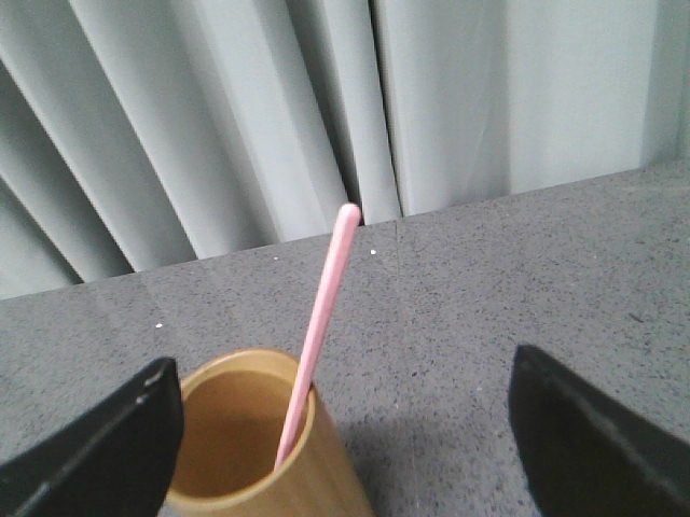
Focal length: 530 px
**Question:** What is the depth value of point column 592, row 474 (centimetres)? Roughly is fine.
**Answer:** 8 centimetres

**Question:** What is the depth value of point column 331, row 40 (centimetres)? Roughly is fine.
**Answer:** 46 centimetres

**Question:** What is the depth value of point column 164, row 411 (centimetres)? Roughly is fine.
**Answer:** 10 centimetres

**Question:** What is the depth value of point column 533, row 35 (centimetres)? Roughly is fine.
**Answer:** 48 centimetres

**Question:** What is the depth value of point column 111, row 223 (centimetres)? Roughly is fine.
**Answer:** 59 centimetres

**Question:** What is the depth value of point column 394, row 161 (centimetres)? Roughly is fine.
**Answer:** 54 centimetres

